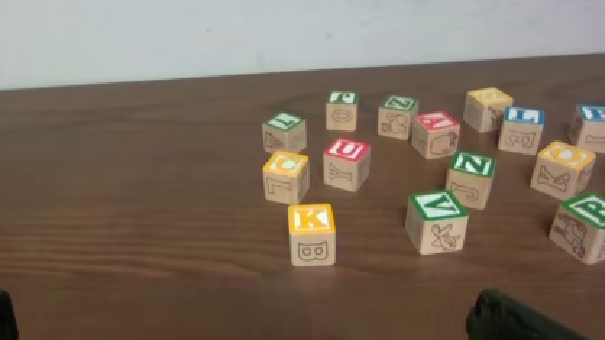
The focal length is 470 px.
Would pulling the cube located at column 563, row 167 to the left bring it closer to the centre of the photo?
Yes
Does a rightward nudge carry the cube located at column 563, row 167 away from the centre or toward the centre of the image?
Away from the centre
